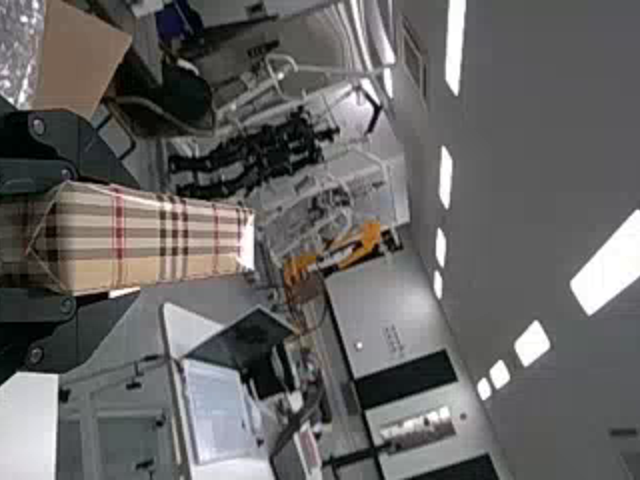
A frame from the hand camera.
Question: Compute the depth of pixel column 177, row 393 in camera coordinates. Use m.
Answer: 0.99

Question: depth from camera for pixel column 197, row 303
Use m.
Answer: 3.12

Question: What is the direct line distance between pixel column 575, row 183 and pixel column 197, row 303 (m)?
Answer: 2.79

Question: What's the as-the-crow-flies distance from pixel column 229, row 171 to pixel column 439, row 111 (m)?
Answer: 2.58

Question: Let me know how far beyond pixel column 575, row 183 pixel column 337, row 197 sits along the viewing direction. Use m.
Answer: 1.51

